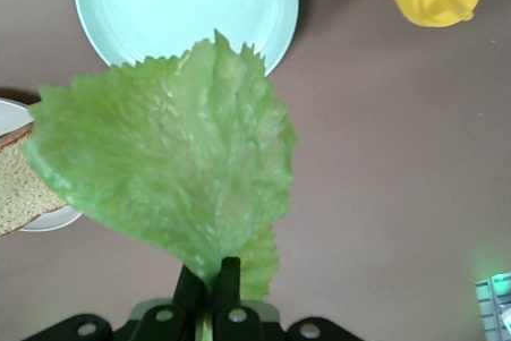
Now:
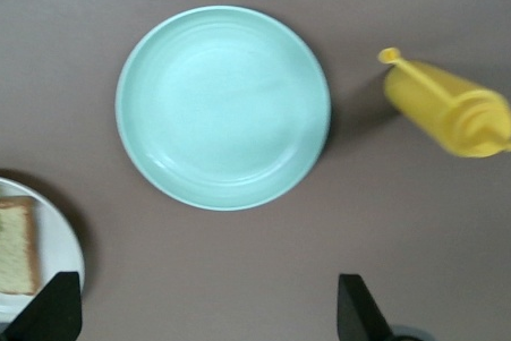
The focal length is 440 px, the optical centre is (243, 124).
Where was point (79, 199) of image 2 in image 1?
hidden
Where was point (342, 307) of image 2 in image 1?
on the gripper
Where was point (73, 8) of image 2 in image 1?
out of view
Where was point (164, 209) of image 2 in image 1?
hidden
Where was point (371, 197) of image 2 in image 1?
[357, 71]
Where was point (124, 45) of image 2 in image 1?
out of view
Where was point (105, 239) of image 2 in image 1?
hidden
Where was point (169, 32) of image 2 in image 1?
out of view
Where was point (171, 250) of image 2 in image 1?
hidden
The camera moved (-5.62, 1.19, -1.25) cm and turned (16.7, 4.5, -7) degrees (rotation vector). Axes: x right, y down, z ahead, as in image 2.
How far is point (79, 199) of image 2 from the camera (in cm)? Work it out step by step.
Match in image 1: hidden, so can't triangulate
Depth ≈ 46.9 cm
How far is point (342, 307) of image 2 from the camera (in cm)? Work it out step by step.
Match in image 1: it moves with the camera, so can't triangulate
Depth ≈ 14.1 cm
